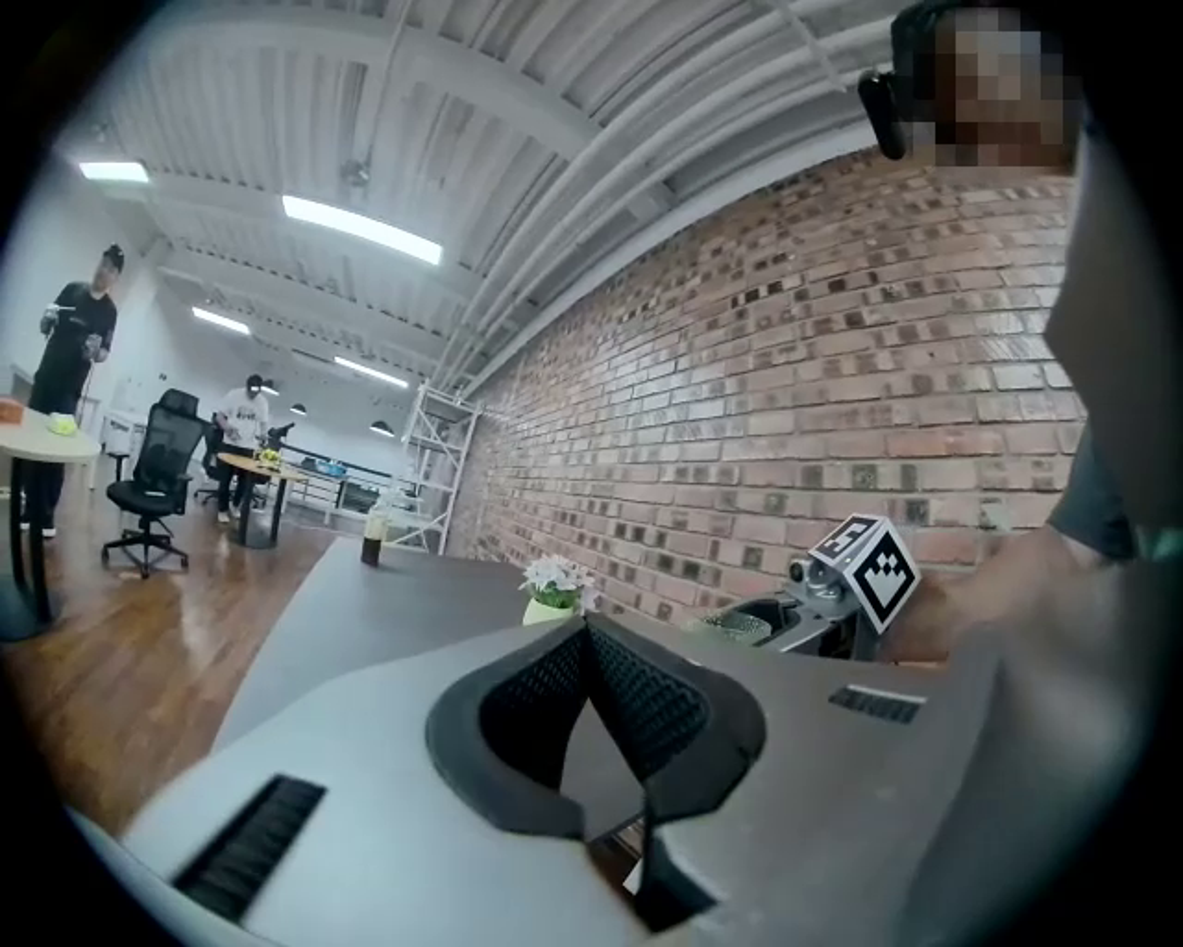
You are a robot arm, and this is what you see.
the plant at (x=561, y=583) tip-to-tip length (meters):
0.183
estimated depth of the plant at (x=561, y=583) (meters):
0.652
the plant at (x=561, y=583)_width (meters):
0.127
